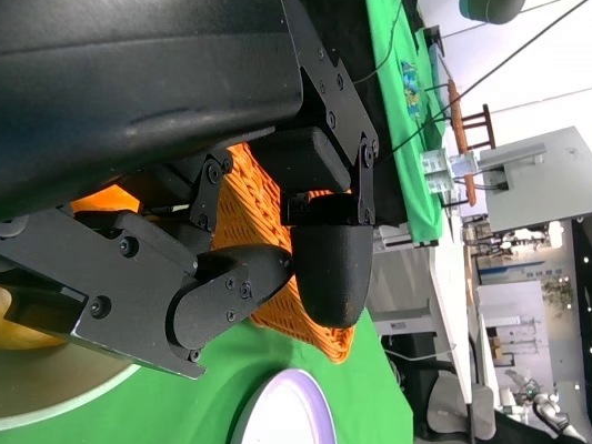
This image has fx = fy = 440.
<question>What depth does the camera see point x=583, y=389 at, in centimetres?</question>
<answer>466.5</answer>
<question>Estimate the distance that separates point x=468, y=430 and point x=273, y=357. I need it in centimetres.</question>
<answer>187.3</answer>
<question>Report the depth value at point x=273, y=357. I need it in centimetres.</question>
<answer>44.3</answer>
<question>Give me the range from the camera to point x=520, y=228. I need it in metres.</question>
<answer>1.375</answer>
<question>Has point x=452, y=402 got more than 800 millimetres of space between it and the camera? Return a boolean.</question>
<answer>true</answer>
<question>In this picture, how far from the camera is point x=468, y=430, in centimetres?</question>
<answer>192.2</answer>
